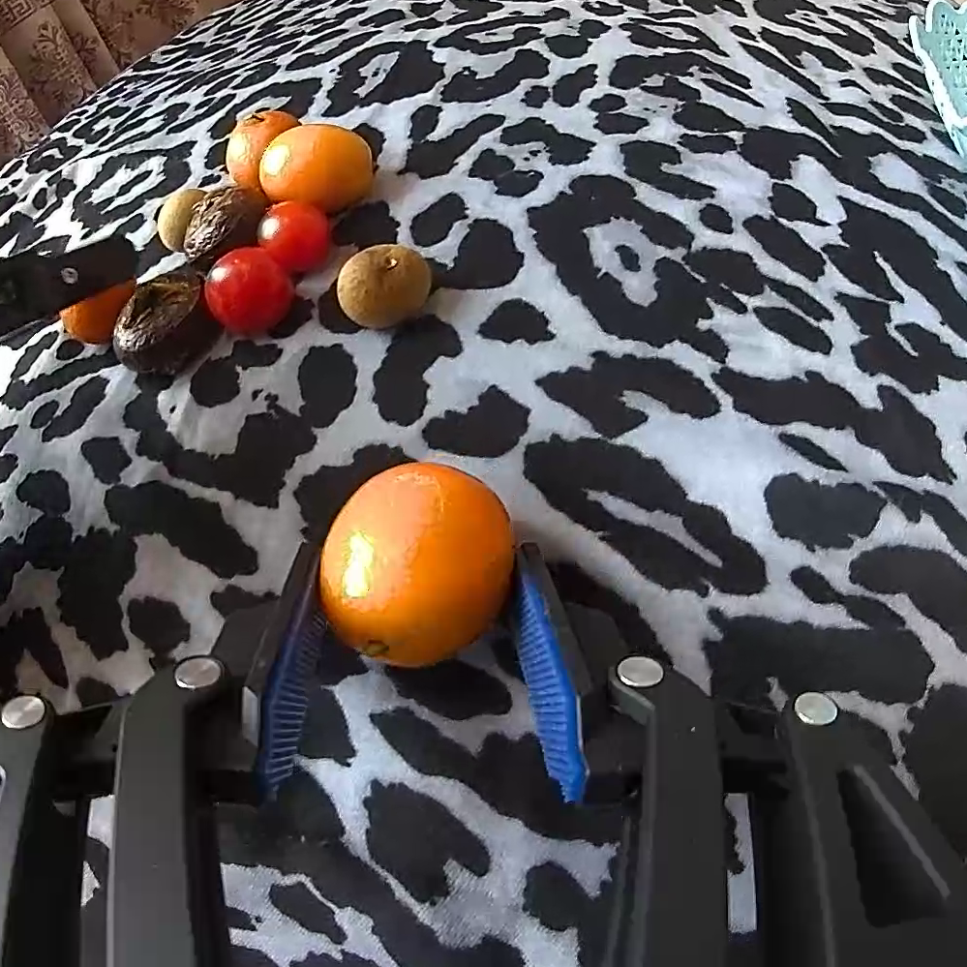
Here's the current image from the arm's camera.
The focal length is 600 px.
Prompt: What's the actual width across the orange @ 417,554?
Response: ~3.5 centimetres

